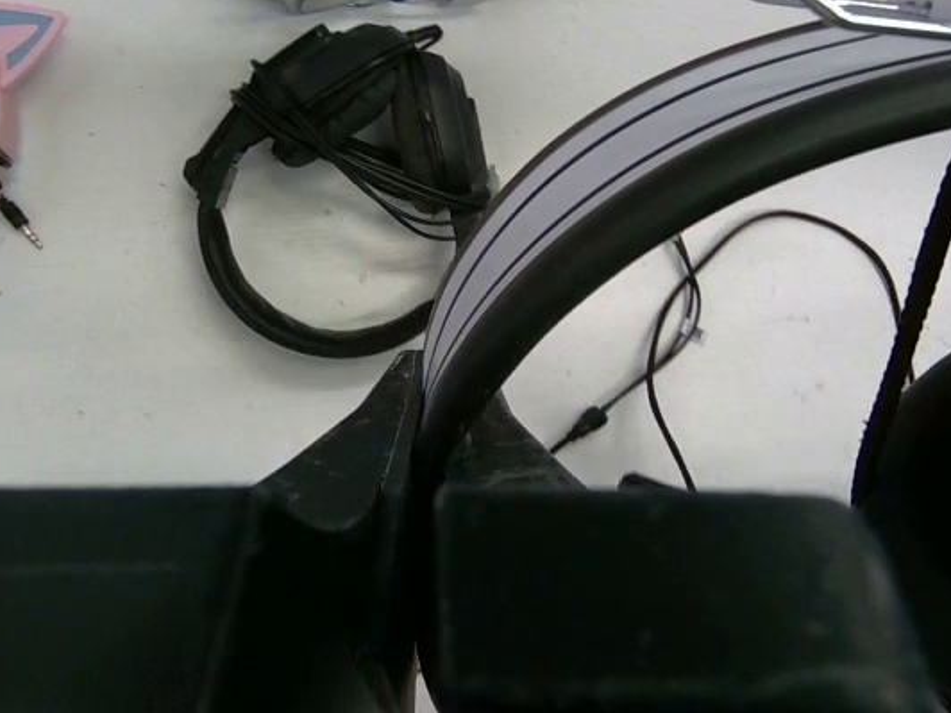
[request] Along the viewing direction, how far away is the headband seen at (4, 38) (cm)?
[reply] 36.3 centimetres
[request] Along the viewing direction, how far away is the ear cup seen at (437, 115) (cm)?
[reply] 36.7 centimetres
[request] Along the viewing direction, how far away is the black headphones seen at (333, 83) (cm)?
[reply] 35.1 centimetres
